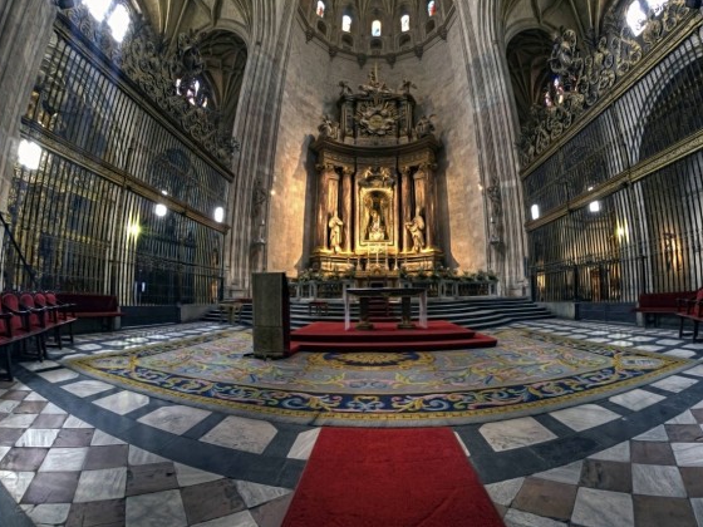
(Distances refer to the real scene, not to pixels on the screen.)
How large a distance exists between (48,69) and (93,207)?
134 inches

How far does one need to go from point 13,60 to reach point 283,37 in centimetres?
1353

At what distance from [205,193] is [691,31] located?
52.2 feet

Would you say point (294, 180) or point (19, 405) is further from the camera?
point (294, 180)

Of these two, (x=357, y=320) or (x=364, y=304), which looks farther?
(x=357, y=320)

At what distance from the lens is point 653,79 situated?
803cm

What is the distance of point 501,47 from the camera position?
14853mm

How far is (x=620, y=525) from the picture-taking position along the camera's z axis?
4.01 ft

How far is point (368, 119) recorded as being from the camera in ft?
62.8

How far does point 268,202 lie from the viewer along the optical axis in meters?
15.5

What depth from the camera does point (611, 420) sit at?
2153mm

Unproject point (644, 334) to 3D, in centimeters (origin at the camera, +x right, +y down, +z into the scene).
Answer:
(613, 148, 598)

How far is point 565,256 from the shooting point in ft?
36.6

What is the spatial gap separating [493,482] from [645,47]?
12.3 metres

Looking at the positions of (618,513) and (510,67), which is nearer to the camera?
(618,513)

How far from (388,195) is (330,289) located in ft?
28.8

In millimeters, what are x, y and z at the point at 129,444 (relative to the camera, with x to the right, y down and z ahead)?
(-1415, 1169, 2061)

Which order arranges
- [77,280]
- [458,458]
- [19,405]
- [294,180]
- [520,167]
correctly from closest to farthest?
1. [458,458]
2. [19,405]
3. [77,280]
4. [520,167]
5. [294,180]

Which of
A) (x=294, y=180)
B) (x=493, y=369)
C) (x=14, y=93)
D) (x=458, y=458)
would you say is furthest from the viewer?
(x=294, y=180)

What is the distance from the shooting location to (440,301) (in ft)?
34.5

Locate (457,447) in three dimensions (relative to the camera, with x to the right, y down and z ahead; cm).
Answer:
(68, 116, 188)

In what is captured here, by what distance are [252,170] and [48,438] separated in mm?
14509

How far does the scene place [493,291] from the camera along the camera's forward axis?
1385 centimetres
